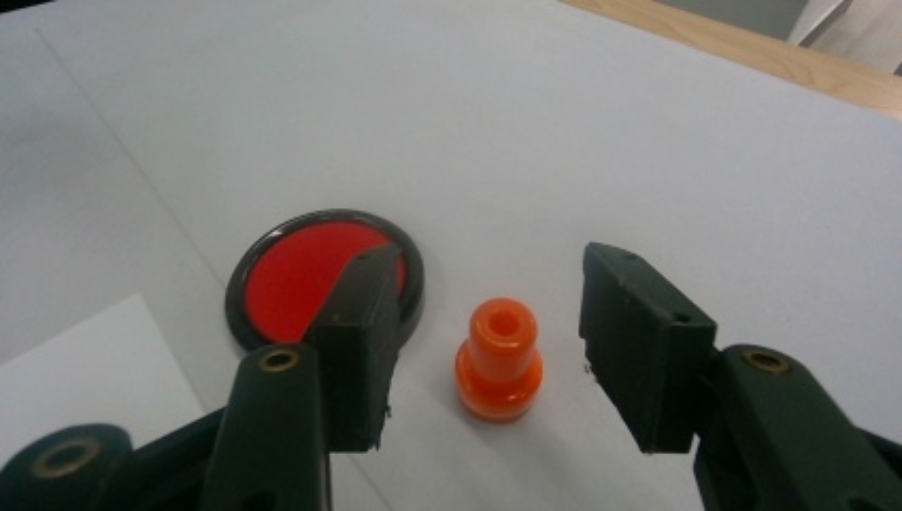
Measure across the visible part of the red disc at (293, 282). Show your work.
Real size ~ 5.2 cm
Edges: (253, 326), (350, 222)
Apparent size = sqrt((350 - 253)**2 + (326 - 222)**2) = 142 px
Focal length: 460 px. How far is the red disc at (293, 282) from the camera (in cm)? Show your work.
Depth = focal length * real size / apparent size = 460 * 5.2 / 142 = 16.8 cm
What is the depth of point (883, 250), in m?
0.180
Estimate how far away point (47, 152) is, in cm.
23.5
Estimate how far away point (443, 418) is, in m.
0.142
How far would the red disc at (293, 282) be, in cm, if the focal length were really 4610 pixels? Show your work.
Depth = focal length * real size / apparent size = 4610 * 5.2 / 142 = 168.8 cm
